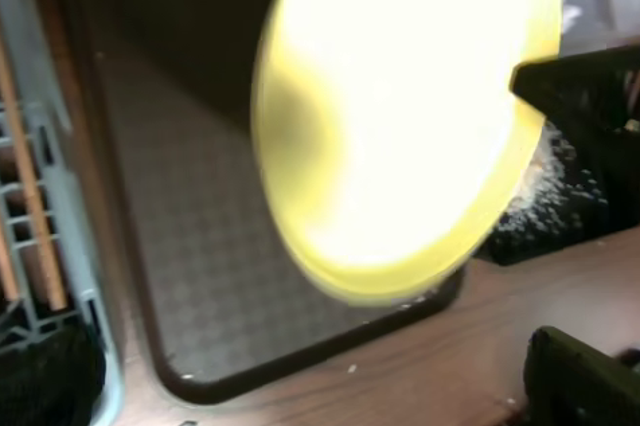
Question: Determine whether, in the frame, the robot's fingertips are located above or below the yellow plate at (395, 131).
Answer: below

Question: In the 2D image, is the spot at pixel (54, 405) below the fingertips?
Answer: yes

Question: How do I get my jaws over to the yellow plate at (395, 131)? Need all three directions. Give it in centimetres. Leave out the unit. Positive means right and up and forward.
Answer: [4.4, 0.6, 13.8]

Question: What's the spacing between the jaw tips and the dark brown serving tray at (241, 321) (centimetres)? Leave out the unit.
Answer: 25.8

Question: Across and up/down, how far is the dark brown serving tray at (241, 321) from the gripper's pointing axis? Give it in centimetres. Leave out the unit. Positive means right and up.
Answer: [-5.2, -16.5]

